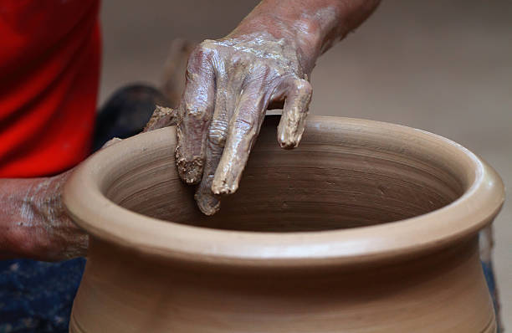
Compute the real length of the pot lip at pixel (280, 243). A rough figure will do. 15 inches
